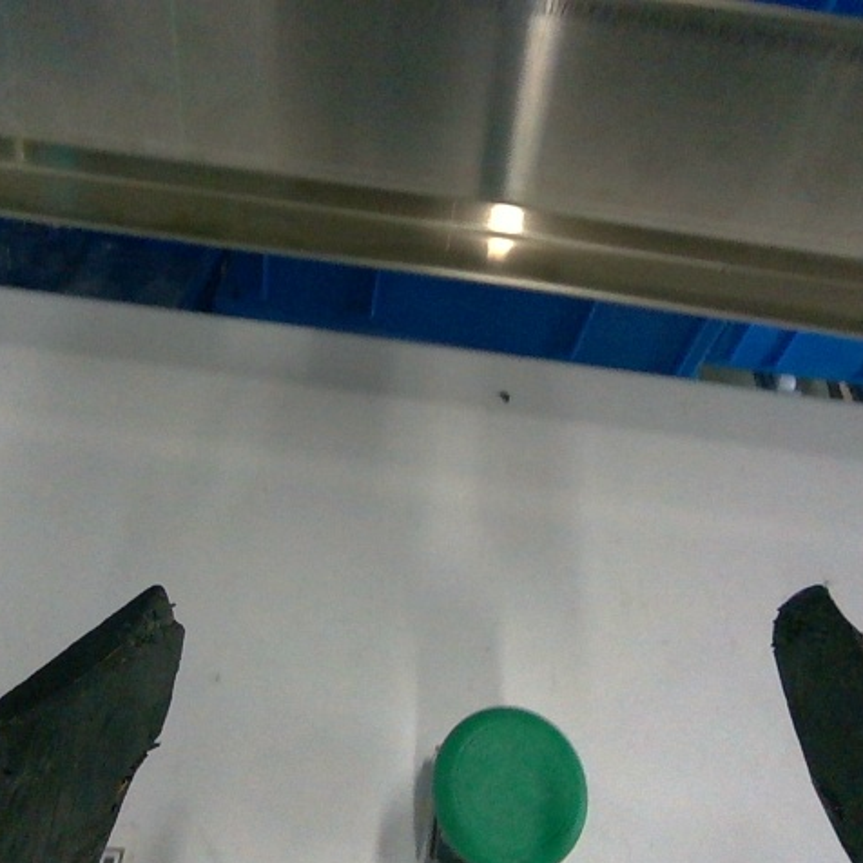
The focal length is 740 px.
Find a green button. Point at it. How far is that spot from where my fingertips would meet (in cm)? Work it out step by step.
Where the fingertips would meet: at (478, 617), depth ~ 10.1 cm
Green button: at (506, 771), depth ~ 16.9 cm
Ahead = object depth - fingertip depth = 16.9 - 10.1 = 6.8 cm
Right of the fingertips ~ 1.3 cm
Down from the fingertips ~ 5.1 cm
Distance = sqrt(ahead**2 + right**2 + down**2) = sqrt(6.8**2 + 1.3**2 + 5.1**2) = 8.6 cm
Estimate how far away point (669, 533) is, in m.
0.299
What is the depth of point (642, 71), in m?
0.199
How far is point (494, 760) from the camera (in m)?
0.170
